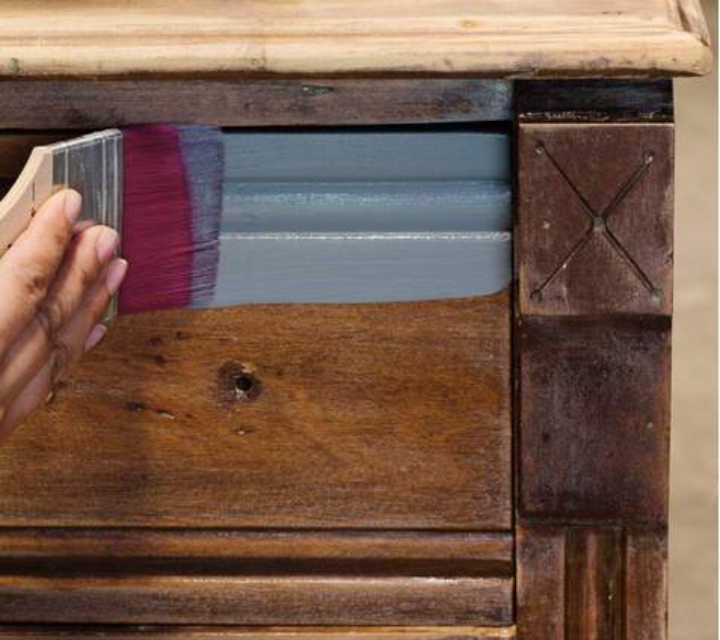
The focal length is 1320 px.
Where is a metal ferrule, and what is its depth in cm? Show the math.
Position in the image: (94, 181)
Opposite edges: (85, 136), (116, 313)
Apparent size = √((116 − 85)² + (313 − 136)²) = 180 px
Actual size ≈ 7.3 cm
Distance = focal length × actual size / apparent size = 1320 × 7.3 / 180 = 53.5 cm
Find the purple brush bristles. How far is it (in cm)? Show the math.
Position in the image: (171, 216)
Opposite edges: (165, 308), (175, 126)
Apparent size = √((175 − 165)² + (308 − 126)²) = 182 px
Actual size ≈ 7.7 cm
Distance = focal length × actual size / apparent size = 1320 × 7.7 / 182 = 55.8 cm
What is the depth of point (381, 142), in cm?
55.1
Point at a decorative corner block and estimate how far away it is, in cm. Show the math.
Position in the image: (595, 219)
Opposite edges: (595, 124), (595, 314)
Apparent size = 314 − 124 = 190 px
Actual size ≈ 7.8 cm
Distance = focal length × actual size / apparent size = 1320 × 7.8 / 190 = 54.2 cm
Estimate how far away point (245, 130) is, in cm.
55.4
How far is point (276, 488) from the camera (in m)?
0.589
